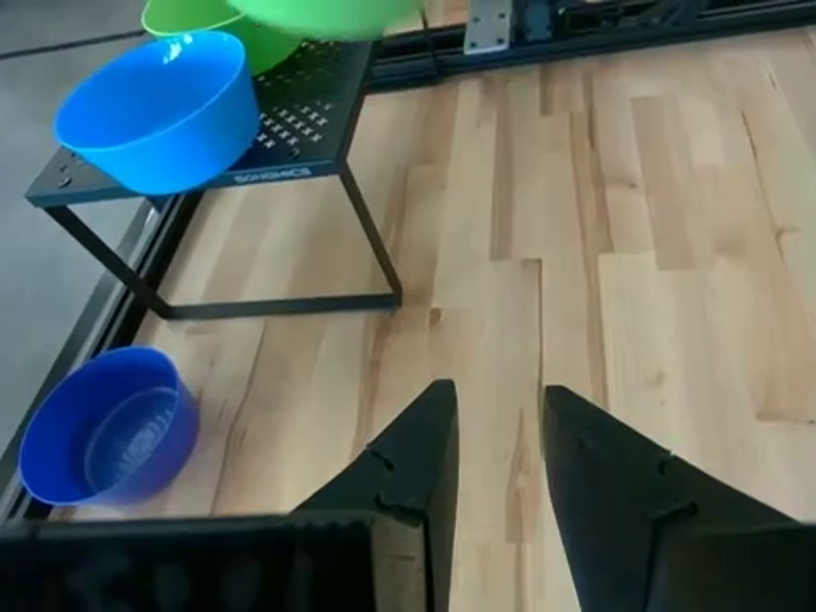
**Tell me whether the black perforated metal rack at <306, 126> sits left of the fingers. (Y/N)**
Y

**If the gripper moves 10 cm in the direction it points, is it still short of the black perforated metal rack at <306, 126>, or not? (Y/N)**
Y

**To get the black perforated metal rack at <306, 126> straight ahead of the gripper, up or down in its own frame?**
up

